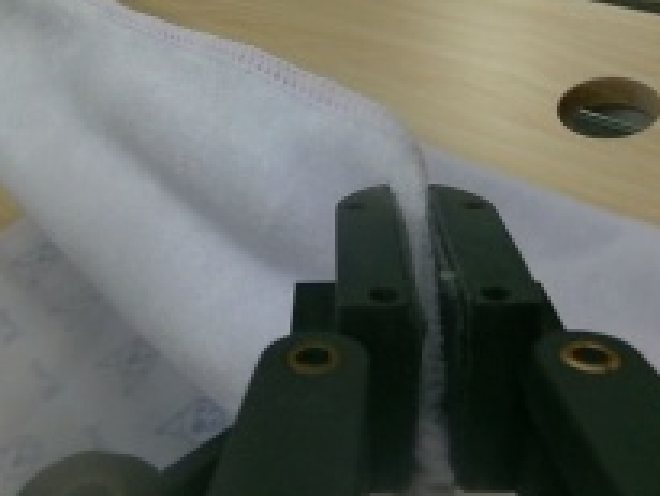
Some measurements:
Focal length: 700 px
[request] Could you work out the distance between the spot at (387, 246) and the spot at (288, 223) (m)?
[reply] 0.048
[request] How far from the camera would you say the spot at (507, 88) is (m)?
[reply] 0.376
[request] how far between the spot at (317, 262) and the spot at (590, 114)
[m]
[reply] 0.268
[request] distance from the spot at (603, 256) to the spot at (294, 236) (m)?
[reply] 0.163
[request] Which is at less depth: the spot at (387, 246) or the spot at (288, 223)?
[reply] spot at (387, 246)
